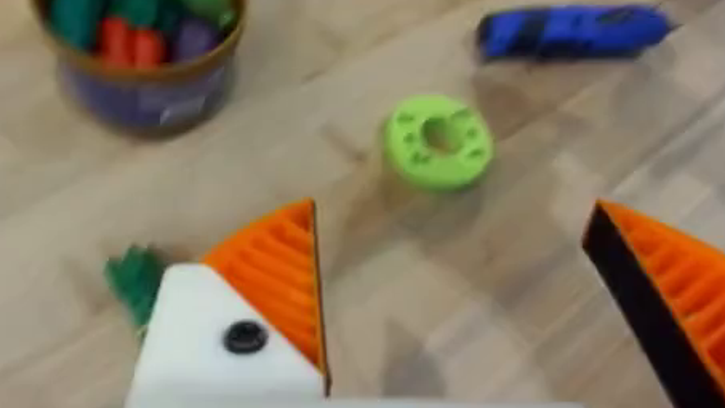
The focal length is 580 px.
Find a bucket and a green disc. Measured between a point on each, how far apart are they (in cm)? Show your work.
Bucket: pixel (154, 101), depth: about 38.4 cm
Green disc: pixel (439, 141), depth: about 49.3 cm
Difference across the image: about 21.0 cm
Depth difference = 49.3 - 38.4 = 10.9 cm
Total distance = sqrt(difference across the image^2 + depth difference^2) = sqrt(21.0^2 + 10.9^2) = 23.7 cm
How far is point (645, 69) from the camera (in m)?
0.599
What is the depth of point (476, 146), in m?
0.479
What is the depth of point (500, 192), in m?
0.488
